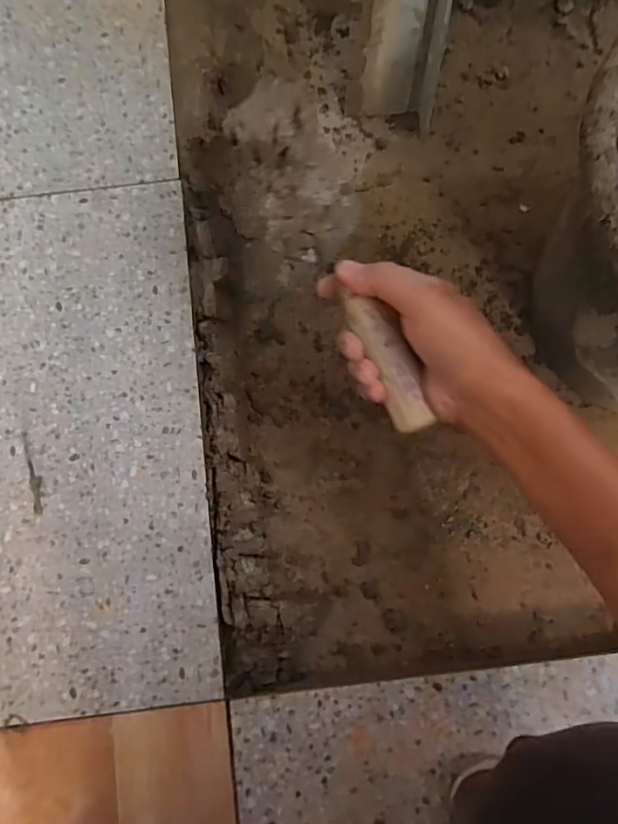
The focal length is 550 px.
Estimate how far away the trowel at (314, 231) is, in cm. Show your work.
Edge pixels: (254, 87), (415, 433)
Real size ≈ 28.4 cm
Size in the image = sqrt((415 - 254)^2 + (433 - 87)^2) = 382 px
Distance from the camera = focal length * real size / size in the image = 550 * 28.4 / 382 = 40.9 cm
